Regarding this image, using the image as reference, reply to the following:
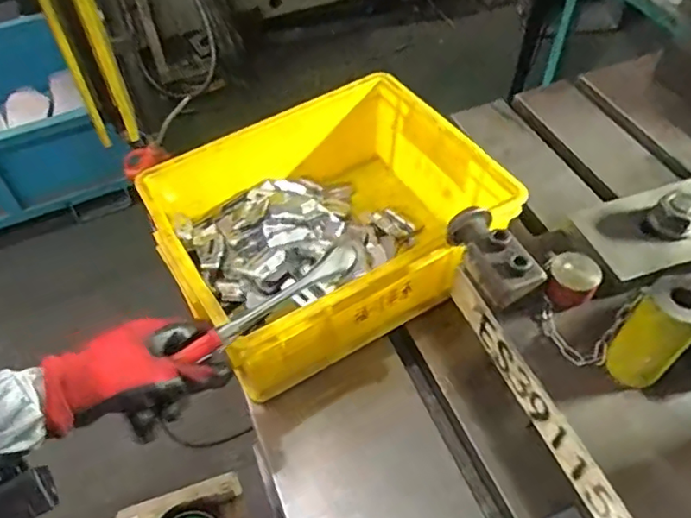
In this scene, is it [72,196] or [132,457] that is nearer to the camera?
[132,457]

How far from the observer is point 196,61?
8.124 ft

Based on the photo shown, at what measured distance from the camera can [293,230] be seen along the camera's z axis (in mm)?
632

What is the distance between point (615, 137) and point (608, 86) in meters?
0.151

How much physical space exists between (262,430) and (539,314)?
283 mm

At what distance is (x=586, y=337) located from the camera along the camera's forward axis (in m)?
0.491

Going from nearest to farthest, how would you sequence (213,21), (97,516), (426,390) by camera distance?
(426,390) → (97,516) → (213,21)

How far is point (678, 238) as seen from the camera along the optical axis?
1.729ft

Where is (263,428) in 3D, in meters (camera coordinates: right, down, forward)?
(-0.083, 0.169, 0.573)

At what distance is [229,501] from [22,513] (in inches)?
12.56

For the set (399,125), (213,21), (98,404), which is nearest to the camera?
(98,404)

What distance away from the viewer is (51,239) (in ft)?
7.221

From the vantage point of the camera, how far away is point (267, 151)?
696 millimetres

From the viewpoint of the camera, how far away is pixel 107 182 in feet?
6.782

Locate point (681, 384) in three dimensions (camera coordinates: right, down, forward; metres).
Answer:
(0.257, 0.096, 0.468)

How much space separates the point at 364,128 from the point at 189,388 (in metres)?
0.461

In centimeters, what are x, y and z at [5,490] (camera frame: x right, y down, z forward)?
(-22.0, 15.0, 36.0)

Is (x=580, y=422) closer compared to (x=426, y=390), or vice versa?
(x=580, y=422)

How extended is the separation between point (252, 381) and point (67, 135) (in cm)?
154.2

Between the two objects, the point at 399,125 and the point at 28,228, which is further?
the point at 28,228

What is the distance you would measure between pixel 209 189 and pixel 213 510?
371mm

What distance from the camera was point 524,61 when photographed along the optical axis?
81.72 inches

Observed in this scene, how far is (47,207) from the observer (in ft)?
6.789
